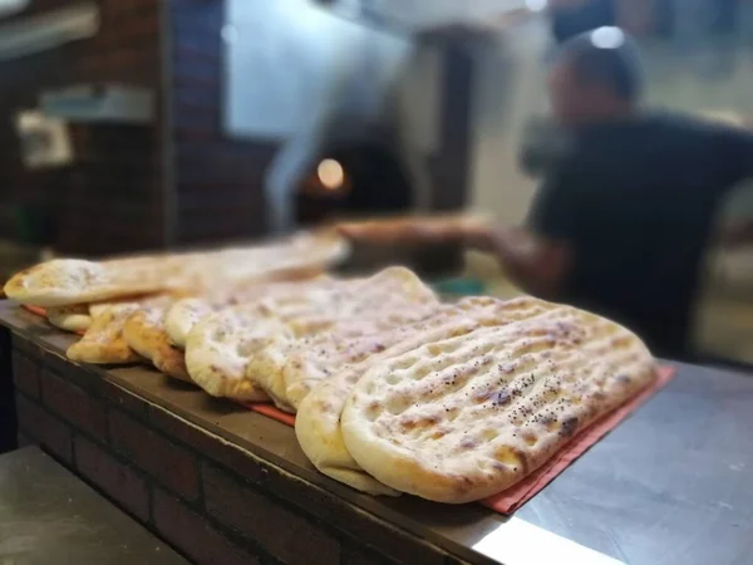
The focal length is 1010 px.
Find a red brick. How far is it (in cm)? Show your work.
Position in the image: (156, 455)
Edges: (109, 418), (197, 489)
Apparent span = sqrt((197 - 109)**2 + (489 - 418)**2) = 113 px
Actual span ~ 14.5 cm
Distance = focal length * actual span / apparent span = 1010 * 14.5 / 113 = 129.6 cm
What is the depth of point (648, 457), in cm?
118.7
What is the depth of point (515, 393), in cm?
120.9
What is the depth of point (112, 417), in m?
1.361
